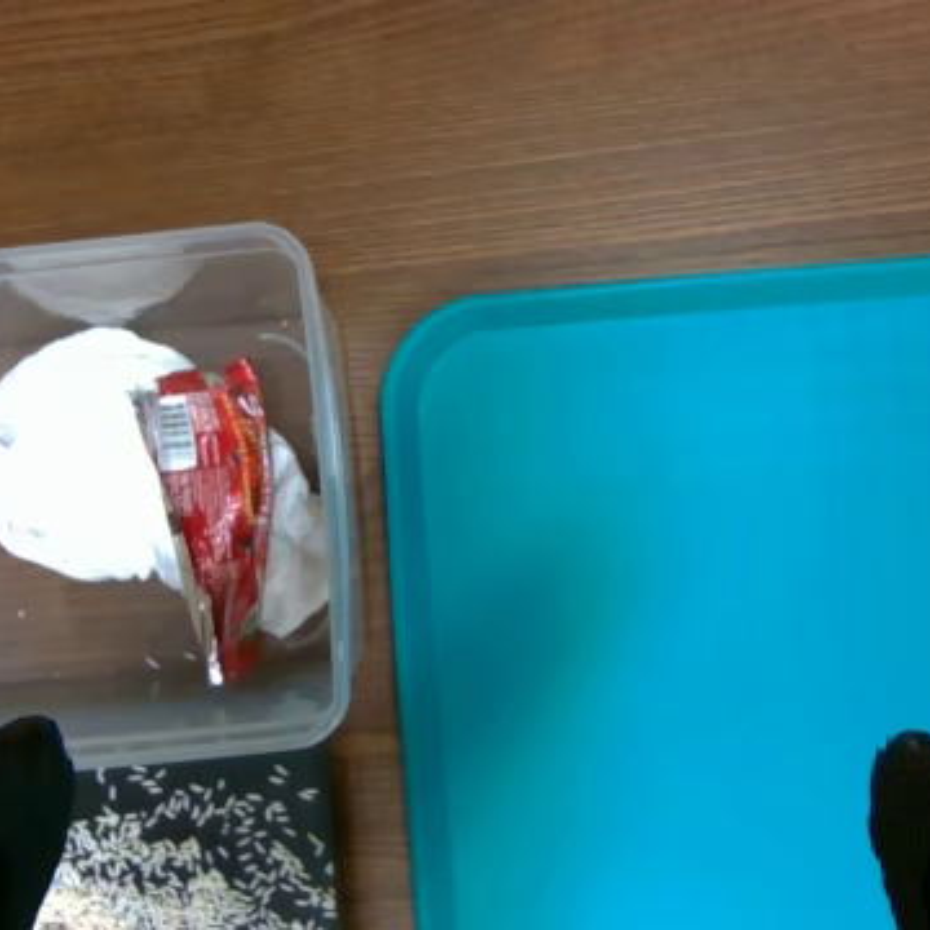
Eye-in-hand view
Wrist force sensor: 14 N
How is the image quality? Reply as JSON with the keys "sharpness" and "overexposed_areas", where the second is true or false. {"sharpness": "slightly blurry", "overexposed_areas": true}
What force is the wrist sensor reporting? The wrist sensor is reporting 14 N.
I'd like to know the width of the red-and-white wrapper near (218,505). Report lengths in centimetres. 4.4 cm.
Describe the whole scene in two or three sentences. A clear plastic container holding crumpled white material and a red wrapper sits on a brown wood-grain surface, next to an empty blue tray. Below the container, many small white grains that look like rice are scattered on a dark surface. Dark gripper tips show at the lower left and right edges.
